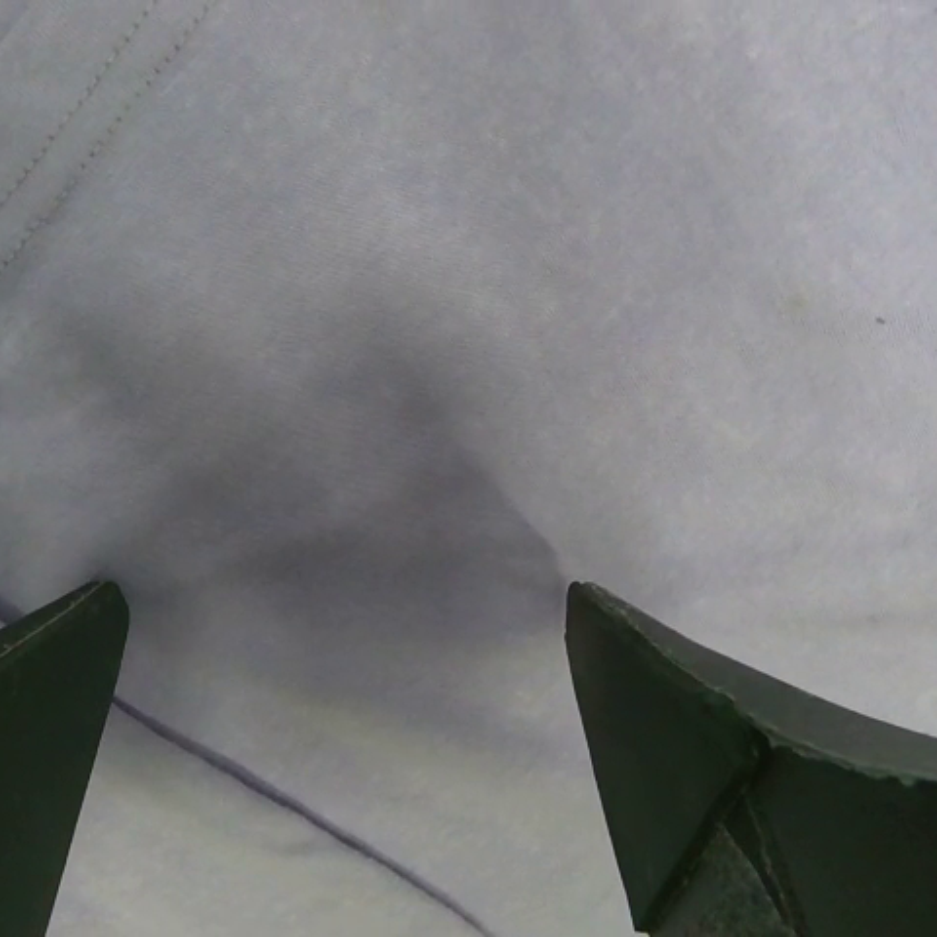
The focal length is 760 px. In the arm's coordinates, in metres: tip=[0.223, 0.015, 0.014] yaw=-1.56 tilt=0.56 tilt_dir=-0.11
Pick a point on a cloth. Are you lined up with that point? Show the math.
Cloth: pixel (342, 326)
Where the gripper would land: (340, 585)
Error right in the image ≈ 0.001 m
Error up in the image ≈ 0.052 m
Image right, in the arm's axes = (cos(yaw), sin(yaw)) = (cos(-1.56), sin(-1.56)) = (0.011, -1.000)
Image up, in the arm's axes = (-sin(yaw), cos(yaw)) = (1.000, 0.011)
Move = error right × image right + error up × image up = 0.001 × (0.011, -1.000) + 0.052 × (1.000, 0.011) = (0.052, 0.000) m
Target = tip + move = (0.223, 0.015) + (0.052, 0.000) = (0.275, 0.015) m
Length of the move = √(0.052² + 0.000²) = 0.052 m
Lined up (within 0.02 m)? 0.052 ≥ 0.02, so no
